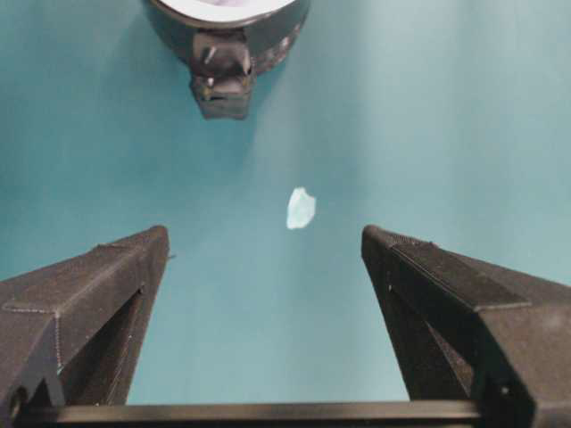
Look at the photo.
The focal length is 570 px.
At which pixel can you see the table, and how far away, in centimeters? (463, 134), 25.4 cm
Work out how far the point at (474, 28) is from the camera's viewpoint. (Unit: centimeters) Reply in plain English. Looks like 25.8 cm.
